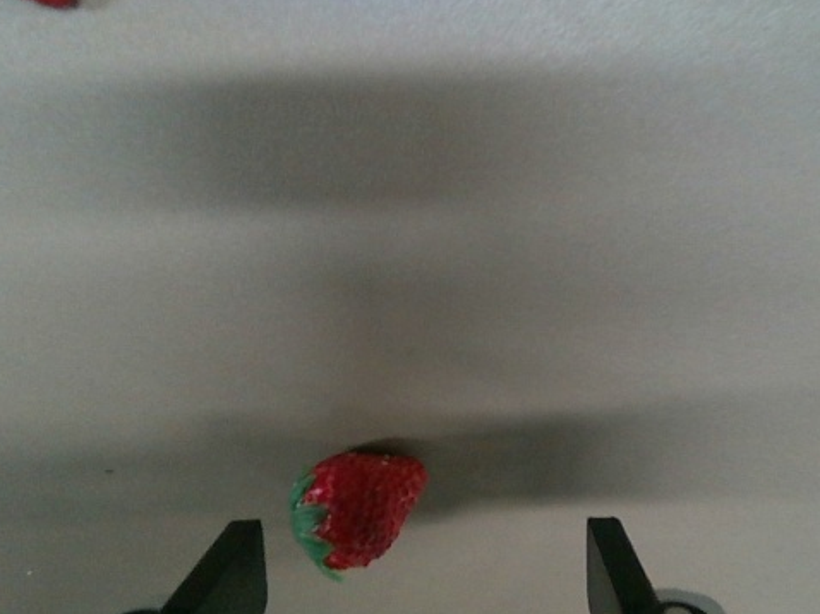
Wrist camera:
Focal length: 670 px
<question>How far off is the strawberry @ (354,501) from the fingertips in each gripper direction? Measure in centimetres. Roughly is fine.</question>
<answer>Left by 2 centimetres, then up by 0 centimetres, then forward by 1 centimetre.</answer>
